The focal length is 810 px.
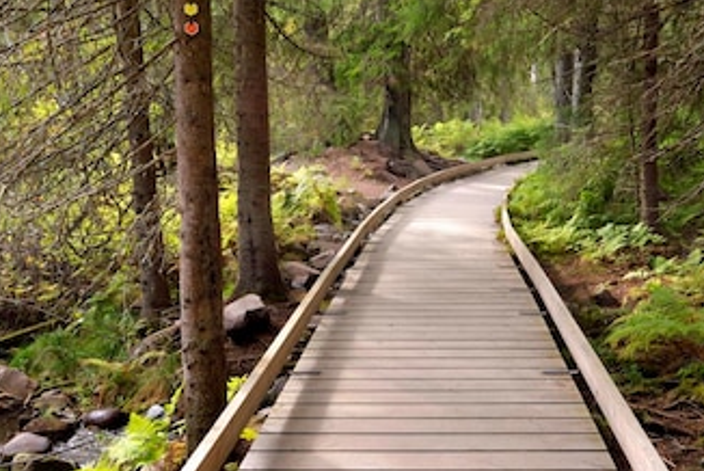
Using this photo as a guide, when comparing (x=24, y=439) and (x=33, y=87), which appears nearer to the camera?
(x=33, y=87)

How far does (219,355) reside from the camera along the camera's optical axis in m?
5.50

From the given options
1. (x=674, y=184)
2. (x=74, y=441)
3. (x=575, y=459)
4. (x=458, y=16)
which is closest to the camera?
(x=575, y=459)

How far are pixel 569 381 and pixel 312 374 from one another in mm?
2050

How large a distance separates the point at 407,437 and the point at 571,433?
3.48 ft

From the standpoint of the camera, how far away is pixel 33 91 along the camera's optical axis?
5.28m

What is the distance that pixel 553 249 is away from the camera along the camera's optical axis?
38.1ft

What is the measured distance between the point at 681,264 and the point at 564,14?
299 centimetres

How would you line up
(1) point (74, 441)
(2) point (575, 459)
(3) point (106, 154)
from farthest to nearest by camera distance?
(1) point (74, 441)
(3) point (106, 154)
(2) point (575, 459)

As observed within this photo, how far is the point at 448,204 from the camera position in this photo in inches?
691

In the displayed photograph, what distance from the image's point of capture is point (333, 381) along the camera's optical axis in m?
6.39

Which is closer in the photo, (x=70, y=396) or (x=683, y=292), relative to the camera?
(x=683, y=292)

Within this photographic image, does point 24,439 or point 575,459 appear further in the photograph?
point 24,439

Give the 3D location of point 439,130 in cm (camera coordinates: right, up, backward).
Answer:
(379, 443, -3447)

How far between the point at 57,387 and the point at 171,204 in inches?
162

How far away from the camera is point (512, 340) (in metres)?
7.30

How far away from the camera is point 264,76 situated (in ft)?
29.4

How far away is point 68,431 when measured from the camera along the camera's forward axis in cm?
826

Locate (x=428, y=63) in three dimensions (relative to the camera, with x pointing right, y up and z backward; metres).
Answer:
(1.98, 4.32, -20.58)

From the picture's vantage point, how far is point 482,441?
5008 mm

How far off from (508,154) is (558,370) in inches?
930

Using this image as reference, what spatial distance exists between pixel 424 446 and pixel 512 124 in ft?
95.0

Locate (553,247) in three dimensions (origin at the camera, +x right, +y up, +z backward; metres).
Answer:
(2.98, -0.18, -11.66)
